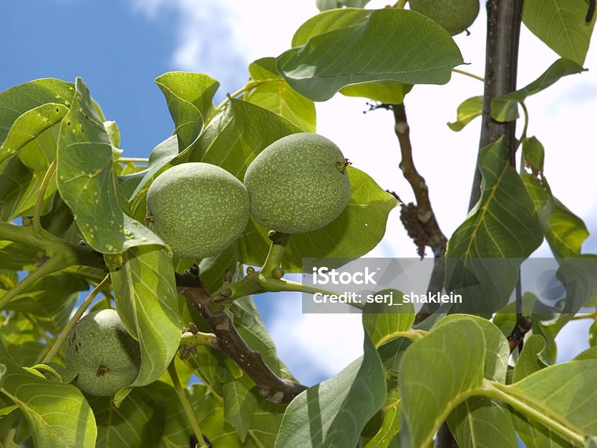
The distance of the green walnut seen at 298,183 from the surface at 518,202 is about seventeen centimetres.
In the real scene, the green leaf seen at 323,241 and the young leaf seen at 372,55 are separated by nine centimetres, point to point.
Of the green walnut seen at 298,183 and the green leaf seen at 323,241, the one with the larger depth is the green leaf.
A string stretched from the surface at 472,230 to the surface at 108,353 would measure twenty centimetres.
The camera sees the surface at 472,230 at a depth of fifty-nine centimetres.
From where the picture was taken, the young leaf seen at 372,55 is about fifty-two centimetres away.
